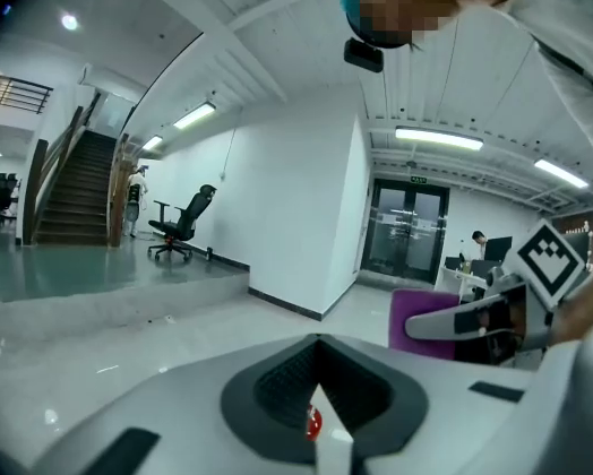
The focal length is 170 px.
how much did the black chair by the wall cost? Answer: i can't tell its price from a photo.
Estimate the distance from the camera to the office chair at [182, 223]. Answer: Approximately 2.08m.
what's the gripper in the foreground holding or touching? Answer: a small red and white object, it seems
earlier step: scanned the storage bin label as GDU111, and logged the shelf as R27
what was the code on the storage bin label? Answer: GDU111
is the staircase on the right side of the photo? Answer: no, it's on the left
